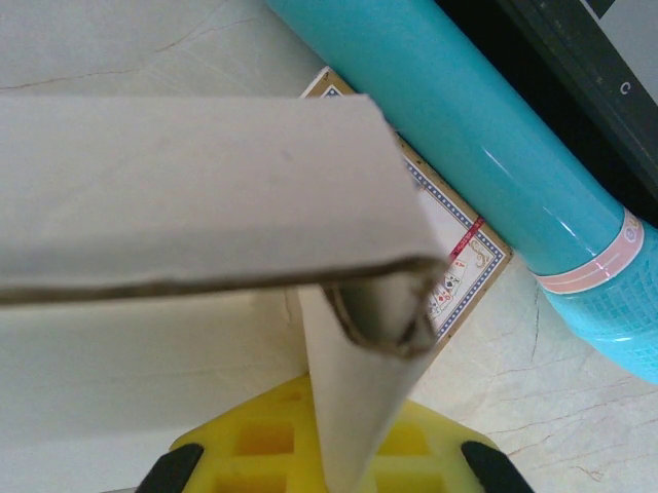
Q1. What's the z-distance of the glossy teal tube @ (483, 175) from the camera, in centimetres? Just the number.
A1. 12.3

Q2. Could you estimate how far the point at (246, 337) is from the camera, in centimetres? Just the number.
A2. 13.8

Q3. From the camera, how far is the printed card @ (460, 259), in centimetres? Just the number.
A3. 13.4

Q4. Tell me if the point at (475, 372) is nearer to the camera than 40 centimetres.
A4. Yes.

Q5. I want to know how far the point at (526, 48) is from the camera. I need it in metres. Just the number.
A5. 0.110

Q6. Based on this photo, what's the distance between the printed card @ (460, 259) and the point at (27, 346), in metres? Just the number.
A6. 0.139

